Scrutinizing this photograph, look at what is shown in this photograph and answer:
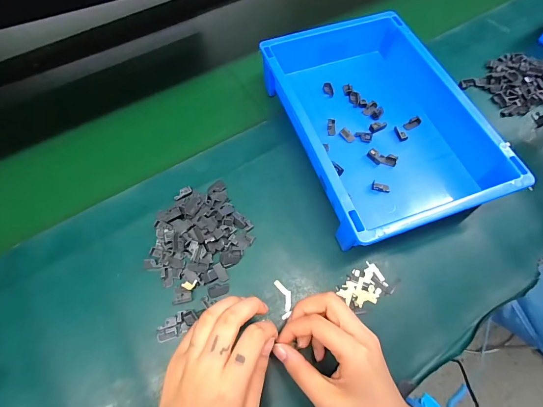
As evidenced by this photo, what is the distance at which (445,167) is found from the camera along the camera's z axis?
384mm

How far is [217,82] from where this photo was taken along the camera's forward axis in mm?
480

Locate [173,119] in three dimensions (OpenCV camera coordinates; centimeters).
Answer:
(-15.7, -13.4, 48.2)

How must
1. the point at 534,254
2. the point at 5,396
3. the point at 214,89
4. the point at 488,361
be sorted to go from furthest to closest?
the point at 488,361 → the point at 214,89 → the point at 534,254 → the point at 5,396

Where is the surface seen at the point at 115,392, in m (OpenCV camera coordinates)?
(-0.154, 0.187, 0.299)

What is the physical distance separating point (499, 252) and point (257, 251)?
28.9 centimetres

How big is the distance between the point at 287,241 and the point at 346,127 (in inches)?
7.04

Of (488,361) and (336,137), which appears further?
(488,361)

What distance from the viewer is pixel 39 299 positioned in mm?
327

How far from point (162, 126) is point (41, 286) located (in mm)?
270

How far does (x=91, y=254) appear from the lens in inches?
13.73

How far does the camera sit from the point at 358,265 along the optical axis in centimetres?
35.1

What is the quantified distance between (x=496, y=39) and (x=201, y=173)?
52.7cm

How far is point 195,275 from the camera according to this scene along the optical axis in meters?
0.330

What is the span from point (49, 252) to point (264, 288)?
25.0cm

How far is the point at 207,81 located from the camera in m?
0.480

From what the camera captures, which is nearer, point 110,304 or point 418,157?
point 110,304

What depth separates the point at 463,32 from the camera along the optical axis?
503mm

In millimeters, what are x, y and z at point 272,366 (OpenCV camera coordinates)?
(1, 166, 307)

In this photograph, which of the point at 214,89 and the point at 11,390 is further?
the point at 214,89

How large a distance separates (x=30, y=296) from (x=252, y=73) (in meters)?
0.412

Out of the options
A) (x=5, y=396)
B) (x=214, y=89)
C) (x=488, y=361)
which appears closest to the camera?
(x=5, y=396)

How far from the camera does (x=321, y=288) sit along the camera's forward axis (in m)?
0.338
